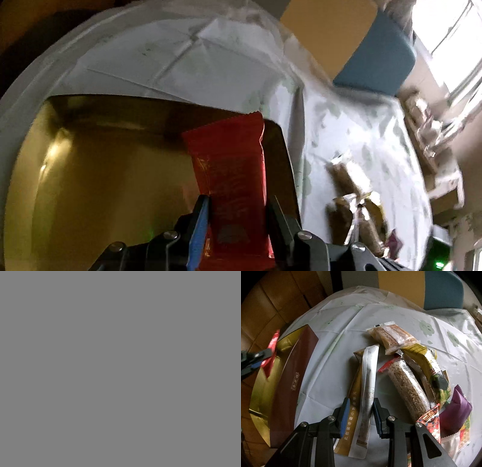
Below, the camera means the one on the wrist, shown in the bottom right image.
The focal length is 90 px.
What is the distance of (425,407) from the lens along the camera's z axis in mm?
87

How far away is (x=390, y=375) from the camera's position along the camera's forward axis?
122 mm

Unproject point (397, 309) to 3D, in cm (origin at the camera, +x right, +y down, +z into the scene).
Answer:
(11.4, -20.7, 21.6)

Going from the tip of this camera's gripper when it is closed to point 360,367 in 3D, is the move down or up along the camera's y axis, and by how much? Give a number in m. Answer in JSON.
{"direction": "up", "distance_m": 0.050}

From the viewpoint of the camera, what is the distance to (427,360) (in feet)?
0.334

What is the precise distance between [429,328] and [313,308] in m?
0.657

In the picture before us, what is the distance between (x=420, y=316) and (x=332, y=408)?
0.320 metres

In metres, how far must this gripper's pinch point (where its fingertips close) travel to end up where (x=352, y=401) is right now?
0.018

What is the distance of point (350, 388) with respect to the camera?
13.6 centimetres

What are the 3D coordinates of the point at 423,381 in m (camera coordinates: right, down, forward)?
(0.085, 0.007, 0.104)

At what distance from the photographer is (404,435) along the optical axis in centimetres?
5.4

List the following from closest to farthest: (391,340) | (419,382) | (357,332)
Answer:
(419,382), (391,340), (357,332)

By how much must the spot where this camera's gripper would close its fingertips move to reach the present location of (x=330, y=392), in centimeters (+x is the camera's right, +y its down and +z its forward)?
(-5.0, -1.0, 1.1)

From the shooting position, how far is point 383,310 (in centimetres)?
22.1

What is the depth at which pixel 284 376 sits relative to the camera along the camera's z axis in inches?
4.57

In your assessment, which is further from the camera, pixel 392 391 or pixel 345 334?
pixel 345 334

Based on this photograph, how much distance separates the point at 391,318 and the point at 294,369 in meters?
0.252

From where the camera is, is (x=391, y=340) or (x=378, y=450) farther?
(x=391, y=340)

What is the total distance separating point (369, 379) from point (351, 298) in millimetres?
478

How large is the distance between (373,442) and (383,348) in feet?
0.495

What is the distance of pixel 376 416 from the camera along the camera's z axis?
90 millimetres

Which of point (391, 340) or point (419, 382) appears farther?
point (391, 340)

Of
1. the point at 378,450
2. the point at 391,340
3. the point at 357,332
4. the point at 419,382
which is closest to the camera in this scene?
the point at 378,450

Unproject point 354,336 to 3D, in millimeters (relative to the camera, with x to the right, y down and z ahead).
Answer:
(-14, -84, 185)

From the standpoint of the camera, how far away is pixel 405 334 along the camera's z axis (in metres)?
0.140

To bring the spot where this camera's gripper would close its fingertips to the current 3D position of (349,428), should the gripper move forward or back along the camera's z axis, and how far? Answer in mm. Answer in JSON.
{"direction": "back", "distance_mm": 25}

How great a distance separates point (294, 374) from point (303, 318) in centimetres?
40.7
